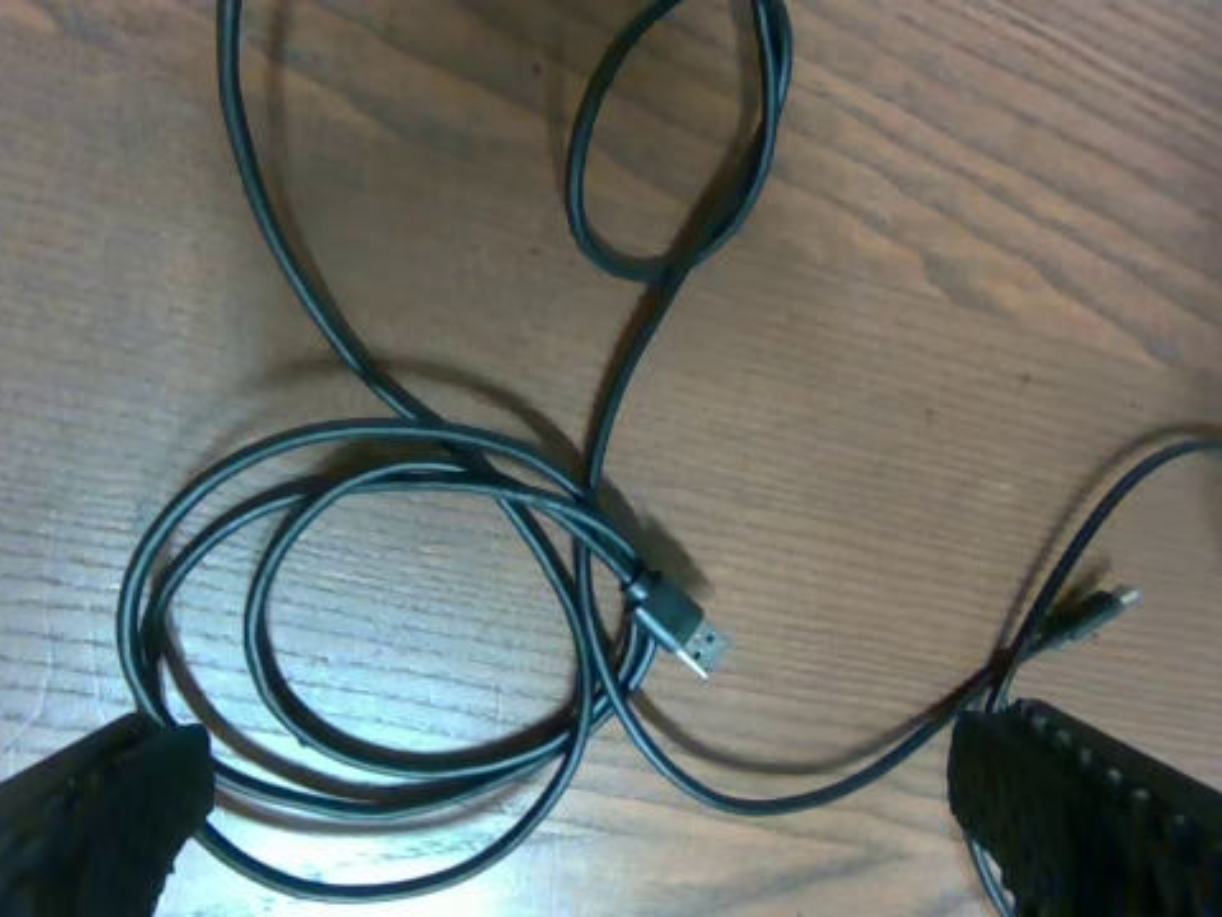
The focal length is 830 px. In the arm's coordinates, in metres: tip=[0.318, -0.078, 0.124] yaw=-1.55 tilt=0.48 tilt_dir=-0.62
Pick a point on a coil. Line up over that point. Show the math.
Coil: pixel (520, 485)
Going straight down, the gripper lands at: (429, 546)
Offset right in the image ≈ 0.023 m
Offset up in the image ≈ 0.017 m
Image right, in the arm's axes = (cos(yaw), sin(yaw)) = (cos(-1.55), sin(-1.55)) = (0.021, -1.000)
Image up, in the arm's axes = (-sin(yaw), cos(yaw)) = (1.000, 0.021)
Move = offset right * image right + offset up * image up = 0.023 * (0.021, -1.000) + 0.017 * (1.000, 0.021) = (0.017, -0.023) m
New position = tip + move = (0.318, -0.078) + (0.017, -0.023) = (0.335, -0.101) m
Length of the move = sqrt(0.017^2 + (-0.023)^2) = 0.029 m
Lined up to begin with (within 0.02 m)? 0.029 >= 0.02, so no
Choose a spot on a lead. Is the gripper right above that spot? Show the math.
Lead: pixel (831, 790)
Going straight down, the gripper lands at: (429, 546)
Offset right in the image ≈ 0.126 m
Offset up in the image ≈ -0.085 m
Image right, in the arm's axes = (cos(yaw), sin(yaw)) = (cos(-1.55), sin(-1.55)) = (0.021, -1.000)
Image up, in the arm's axes = (-sin(yaw), cos(yaw)) = (1.000, 0.021)
Move = offset right * image right + offset up * image up = 0.126 * (0.021, -1.000) + (-0.085) * (1.000, 0.021) = (-0.082, -0.128) m
New position = tip + move = (0.318, -0.078) + (-0.082, -0.128) = (0.236, -0.206) m
Length of the move = sqrt((-0.082)^2 + (-0.128)^2) = 0.152 m
Lined up (within 0.02 m)? 0.152 >= 0.02, so no
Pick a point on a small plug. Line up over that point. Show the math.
Small plug: pixel (1101, 610)
Going straight down, the gripper lands at: (429, 546)
Offset right in the image ≈ 0.230 m
Offset up in the image ≈ -0.032 m
Image right, in the arm's axes = (cos(yaw), sin(yaw)) = (cos(-1.55), sin(-1.55)) = (0.021, -1.000)
Image up, in the arm's axes = (-sin(yaw), cos(yaw)) = (1.000, 0.021)
Move = offset right * image right + offset up * image up = 0.230 * (0.021, -1.000) + (-0.032) * (1.000, 0.021) = (-0.027, -0.231) m
New position = tip + move = (0.318, -0.078) + (-0.027, -0.231) = (0.291, -0.309) m
Length of the move = sqrt((-0.027)^2 + (-0.231)^2) = 0.233 m
Lined up to begin with (within 0.02 m)? 0.233 >= 0.02, so no
